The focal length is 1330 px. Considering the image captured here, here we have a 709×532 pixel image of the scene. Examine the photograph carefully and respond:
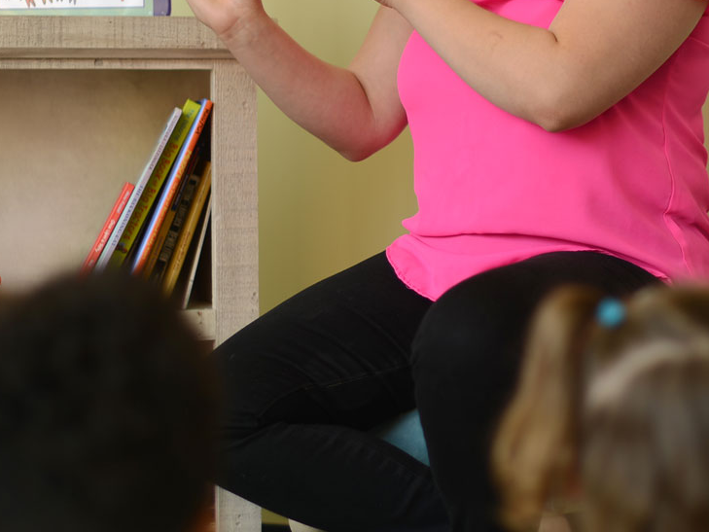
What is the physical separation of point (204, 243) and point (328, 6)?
53 cm

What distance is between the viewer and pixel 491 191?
1461mm

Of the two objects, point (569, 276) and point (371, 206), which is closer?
point (569, 276)

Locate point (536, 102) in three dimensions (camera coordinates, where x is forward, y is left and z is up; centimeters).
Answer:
(138, -19, 17)

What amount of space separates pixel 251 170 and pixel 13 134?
1.71 feet

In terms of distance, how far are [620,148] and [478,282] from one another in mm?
239

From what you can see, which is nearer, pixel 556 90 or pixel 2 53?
pixel 556 90

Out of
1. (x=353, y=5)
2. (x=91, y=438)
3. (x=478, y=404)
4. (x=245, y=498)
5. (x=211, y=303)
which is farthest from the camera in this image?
(x=353, y=5)

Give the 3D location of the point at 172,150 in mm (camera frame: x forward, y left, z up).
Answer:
(1792, 237, 153)

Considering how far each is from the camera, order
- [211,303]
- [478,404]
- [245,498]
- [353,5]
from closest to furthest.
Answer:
1. [478,404]
2. [245,498]
3. [211,303]
4. [353,5]

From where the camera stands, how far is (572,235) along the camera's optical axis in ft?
4.62

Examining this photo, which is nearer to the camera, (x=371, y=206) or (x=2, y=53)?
(x=2, y=53)

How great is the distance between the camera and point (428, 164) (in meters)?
1.57

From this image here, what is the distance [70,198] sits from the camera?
2073 millimetres

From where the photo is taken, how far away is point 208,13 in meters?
1.63

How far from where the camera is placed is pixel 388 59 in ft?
5.82

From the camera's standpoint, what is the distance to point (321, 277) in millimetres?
2276

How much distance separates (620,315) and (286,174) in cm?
152

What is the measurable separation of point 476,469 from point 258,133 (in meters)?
1.03

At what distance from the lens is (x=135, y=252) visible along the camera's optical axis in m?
1.80

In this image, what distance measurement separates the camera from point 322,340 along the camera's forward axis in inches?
60.3

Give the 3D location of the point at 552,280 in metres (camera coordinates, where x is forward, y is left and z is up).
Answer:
(1.33, -0.20, -0.02)

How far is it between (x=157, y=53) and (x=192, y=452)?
3.27ft
